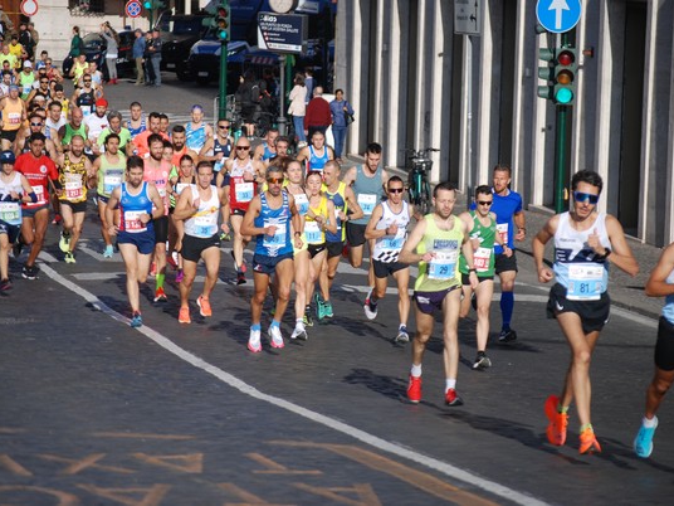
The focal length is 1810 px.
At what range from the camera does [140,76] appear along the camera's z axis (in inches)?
2240

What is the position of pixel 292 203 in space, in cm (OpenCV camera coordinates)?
(-43, -48, 1731)

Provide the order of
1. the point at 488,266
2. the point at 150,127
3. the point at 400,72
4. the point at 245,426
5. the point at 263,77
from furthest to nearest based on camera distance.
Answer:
the point at 263,77 > the point at 400,72 > the point at 150,127 > the point at 488,266 > the point at 245,426

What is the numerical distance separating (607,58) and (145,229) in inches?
421

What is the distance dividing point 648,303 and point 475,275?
19.2ft

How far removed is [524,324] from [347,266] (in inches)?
203

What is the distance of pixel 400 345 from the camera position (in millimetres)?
17142

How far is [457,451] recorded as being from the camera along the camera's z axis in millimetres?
12205

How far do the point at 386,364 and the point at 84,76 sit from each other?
23.3 m

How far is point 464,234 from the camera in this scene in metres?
14.4

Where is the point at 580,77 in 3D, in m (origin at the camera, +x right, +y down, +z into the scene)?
(3.75, -2.70, 27.87)

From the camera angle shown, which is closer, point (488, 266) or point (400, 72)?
point (488, 266)

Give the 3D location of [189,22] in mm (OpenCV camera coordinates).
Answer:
(-4913, -7673, 60112)

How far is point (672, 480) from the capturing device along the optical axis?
11381 mm

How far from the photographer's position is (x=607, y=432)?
13.0m

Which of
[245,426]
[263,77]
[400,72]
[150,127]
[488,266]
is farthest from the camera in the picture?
[263,77]

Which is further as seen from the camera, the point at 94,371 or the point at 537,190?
the point at 537,190

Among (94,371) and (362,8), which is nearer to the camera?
(94,371)

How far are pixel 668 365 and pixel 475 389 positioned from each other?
3.18m

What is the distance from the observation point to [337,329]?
1813cm

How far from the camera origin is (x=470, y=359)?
53.6 feet

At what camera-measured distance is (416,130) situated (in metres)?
35.4

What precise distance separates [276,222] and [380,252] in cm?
154
